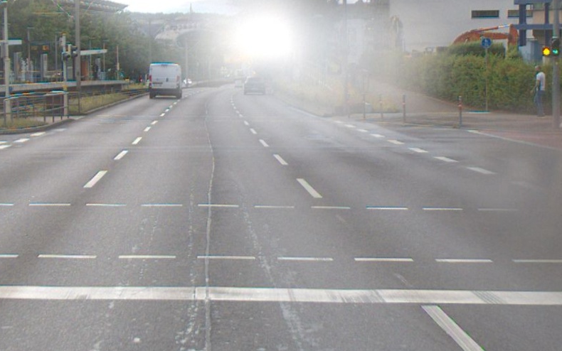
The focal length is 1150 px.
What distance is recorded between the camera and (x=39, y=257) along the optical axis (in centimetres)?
988

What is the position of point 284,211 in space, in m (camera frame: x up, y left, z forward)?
(-0.40, -0.04, 13.61)

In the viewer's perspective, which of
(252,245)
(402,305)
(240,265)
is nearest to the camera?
(402,305)

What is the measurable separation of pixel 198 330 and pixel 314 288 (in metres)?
1.74

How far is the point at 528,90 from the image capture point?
4454 cm

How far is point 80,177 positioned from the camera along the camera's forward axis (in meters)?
17.7

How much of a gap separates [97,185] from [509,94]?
32.1 meters

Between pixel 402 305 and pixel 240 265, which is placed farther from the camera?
pixel 240 265

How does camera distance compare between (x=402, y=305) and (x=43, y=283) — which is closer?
(x=402, y=305)

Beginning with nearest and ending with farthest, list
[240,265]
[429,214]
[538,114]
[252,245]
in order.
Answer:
[240,265]
[252,245]
[429,214]
[538,114]

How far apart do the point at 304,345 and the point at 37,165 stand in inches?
550

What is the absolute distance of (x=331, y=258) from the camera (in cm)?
1023

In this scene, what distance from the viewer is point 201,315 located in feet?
25.0

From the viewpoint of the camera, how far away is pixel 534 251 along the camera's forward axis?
10.7m

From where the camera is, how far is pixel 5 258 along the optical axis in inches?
386

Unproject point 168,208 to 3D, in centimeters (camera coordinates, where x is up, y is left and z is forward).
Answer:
(-37, 134, 1368)

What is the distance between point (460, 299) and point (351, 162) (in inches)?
530

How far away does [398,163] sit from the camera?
859 inches

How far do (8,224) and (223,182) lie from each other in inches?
215

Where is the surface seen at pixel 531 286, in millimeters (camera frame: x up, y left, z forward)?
(-803, -1903, 8957)

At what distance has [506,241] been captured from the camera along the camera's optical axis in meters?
11.5

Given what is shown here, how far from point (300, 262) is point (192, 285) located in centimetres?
147

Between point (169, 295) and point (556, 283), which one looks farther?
point (556, 283)
